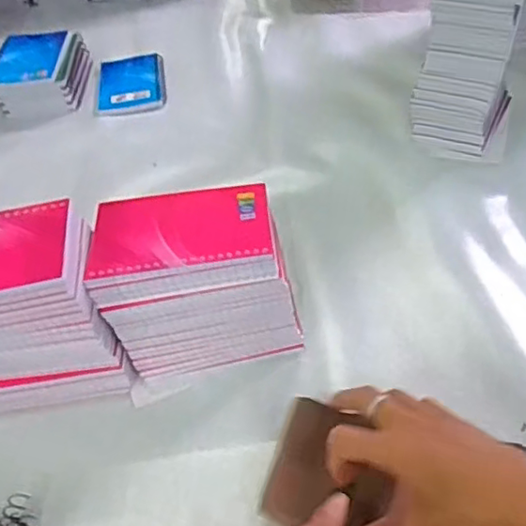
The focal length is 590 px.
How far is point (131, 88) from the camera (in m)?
0.788
